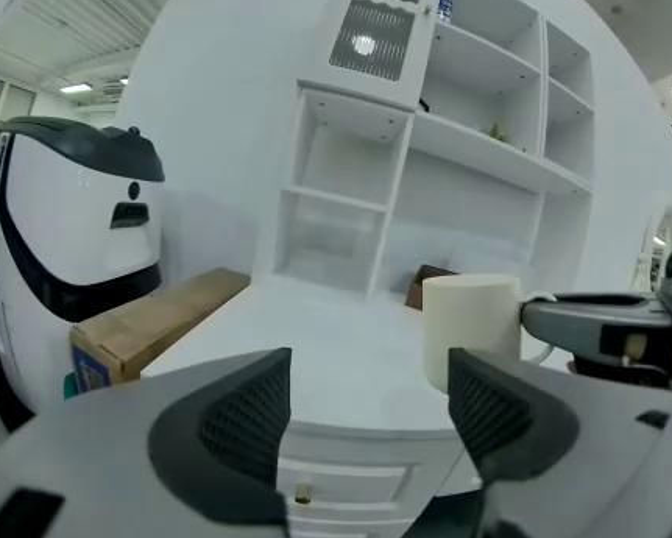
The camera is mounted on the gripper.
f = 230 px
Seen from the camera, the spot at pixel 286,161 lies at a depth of 20.1 in.
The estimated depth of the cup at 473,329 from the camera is 5.9 in.
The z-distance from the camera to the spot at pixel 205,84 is 30.3 in.
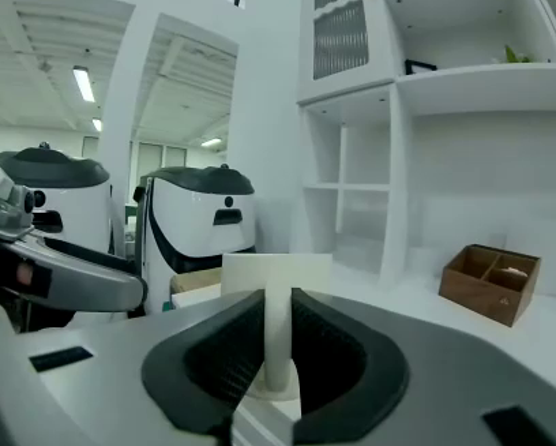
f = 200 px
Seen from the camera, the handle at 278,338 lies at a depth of 4.6 in.
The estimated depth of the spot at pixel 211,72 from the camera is 85.3 in.
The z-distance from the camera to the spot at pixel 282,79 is 41.6 in.
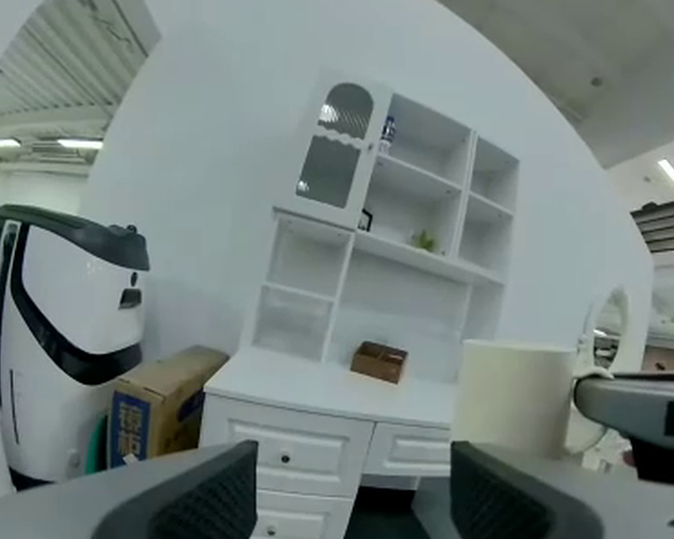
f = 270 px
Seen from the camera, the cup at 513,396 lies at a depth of 5.1 in.
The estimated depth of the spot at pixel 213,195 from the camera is 48.8 in.
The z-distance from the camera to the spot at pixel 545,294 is 53.7 in.
